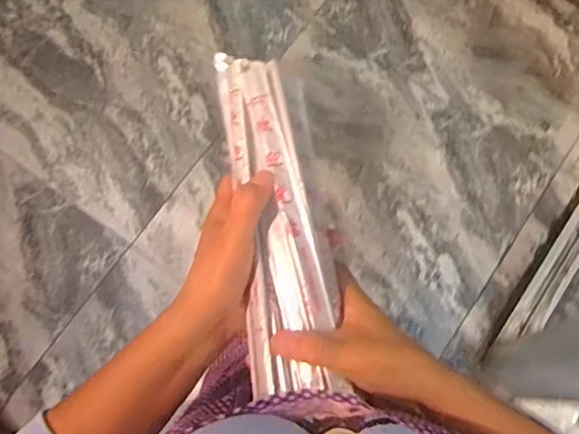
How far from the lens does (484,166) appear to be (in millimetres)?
1569

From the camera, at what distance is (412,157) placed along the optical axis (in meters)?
1.583

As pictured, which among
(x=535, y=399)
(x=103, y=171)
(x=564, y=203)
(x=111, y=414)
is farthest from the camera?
(x=103, y=171)

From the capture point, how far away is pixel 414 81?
1.623 metres

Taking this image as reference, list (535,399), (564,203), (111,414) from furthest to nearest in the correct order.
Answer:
(564,203) → (535,399) → (111,414)

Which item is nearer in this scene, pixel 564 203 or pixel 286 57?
pixel 564 203

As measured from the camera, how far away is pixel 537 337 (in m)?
1.333

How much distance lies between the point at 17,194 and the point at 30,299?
292 millimetres

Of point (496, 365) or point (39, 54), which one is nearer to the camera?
point (496, 365)

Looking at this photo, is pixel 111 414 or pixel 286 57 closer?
pixel 111 414

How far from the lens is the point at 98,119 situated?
1.683 metres

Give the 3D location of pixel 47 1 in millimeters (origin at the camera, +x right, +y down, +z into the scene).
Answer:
(-721, -643, 1801)

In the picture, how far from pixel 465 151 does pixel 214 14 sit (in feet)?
2.737

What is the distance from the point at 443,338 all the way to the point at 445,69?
29.33 inches

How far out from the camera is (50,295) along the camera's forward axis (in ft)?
5.235

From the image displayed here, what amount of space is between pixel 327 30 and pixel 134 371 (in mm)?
1445

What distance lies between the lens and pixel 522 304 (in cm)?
143.2

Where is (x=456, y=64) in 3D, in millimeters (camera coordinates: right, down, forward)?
(474, -433, 1639)

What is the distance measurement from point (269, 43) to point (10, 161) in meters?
0.790

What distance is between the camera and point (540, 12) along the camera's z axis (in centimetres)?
166.0

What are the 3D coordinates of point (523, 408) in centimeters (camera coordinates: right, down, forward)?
(54.0, 44.1, 132.3)

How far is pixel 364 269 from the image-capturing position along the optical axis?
1509mm

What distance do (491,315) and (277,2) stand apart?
1069 mm
